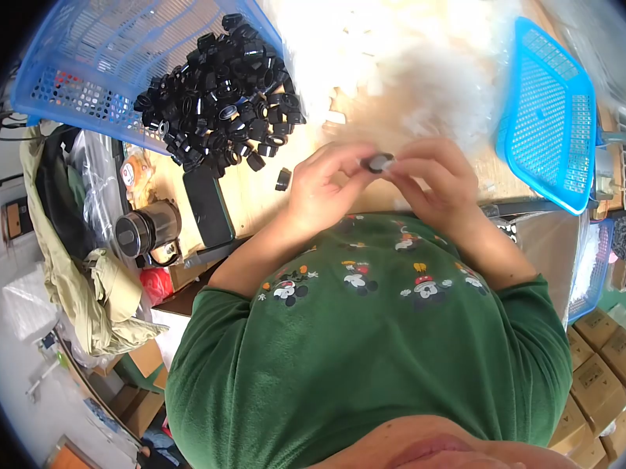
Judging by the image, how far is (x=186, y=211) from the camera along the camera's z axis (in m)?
0.45

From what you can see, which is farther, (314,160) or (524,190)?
(524,190)

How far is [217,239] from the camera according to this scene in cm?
44.5

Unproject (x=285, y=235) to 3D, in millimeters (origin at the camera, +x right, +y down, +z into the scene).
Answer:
(-33, 1, 287)

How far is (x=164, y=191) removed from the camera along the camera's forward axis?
450mm

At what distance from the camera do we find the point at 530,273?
23.0cm

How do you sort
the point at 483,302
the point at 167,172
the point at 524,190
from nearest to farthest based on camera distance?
the point at 483,302 → the point at 524,190 → the point at 167,172

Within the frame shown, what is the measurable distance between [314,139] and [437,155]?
23.4cm

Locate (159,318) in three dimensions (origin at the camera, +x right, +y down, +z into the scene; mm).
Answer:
(-637, 328, 794)

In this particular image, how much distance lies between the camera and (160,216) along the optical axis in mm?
467

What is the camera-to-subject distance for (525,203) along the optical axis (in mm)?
347

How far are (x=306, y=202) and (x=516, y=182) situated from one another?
1.375 feet

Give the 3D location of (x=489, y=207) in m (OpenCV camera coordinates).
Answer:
(0.310, -0.054, 0.340)

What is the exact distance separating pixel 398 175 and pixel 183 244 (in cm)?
45.9

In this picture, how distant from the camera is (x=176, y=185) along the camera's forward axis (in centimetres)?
43.8

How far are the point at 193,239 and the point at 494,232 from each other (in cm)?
52.6

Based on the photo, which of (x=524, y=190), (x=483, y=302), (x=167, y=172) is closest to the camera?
(x=483, y=302)

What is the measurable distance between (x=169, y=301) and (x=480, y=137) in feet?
2.68

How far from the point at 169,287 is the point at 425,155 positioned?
0.65 metres

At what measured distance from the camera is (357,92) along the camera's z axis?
347mm

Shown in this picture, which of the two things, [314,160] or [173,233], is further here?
[173,233]

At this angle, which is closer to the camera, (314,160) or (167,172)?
(314,160)

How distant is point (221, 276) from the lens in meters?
0.32
